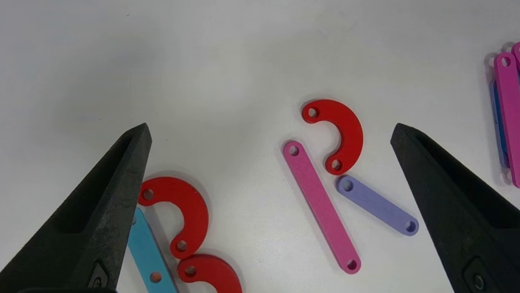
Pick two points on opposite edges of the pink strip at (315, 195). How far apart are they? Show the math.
Physical span: about 13.2 cm
Opposite edges: (288, 142), (355, 273)
Span in the image = sqrt((355 - 288)^2 + (273 - 142)^2) = 147 px
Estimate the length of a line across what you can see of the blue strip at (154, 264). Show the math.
Physical span: about 2.1 cm
Opposite edges: (139, 271), (163, 260)
Span in the image = sqrt((163 - 139)^2 + (271 - 260)^2) = 26 px
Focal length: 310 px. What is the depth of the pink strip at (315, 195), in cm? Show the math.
Depth = focal length * physical span / span in the image = 310 * 13.2 / 147 = 27.8 cm
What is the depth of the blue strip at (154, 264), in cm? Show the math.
Depth = focal length * physical span / span in the image = 310 * 2.1 / 26 = 25.0 cm
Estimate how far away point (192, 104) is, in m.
0.266
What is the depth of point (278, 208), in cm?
27.3
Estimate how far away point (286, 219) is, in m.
0.273
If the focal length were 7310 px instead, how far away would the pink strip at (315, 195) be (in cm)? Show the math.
Depth = focal length * physical span / span in the image = 7310 * 13.2 / 147 = 656.4 cm
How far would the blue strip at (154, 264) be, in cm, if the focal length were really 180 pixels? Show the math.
Depth = focal length * physical span / span in the image = 180 * 2.1 / 26 = 14.5 cm
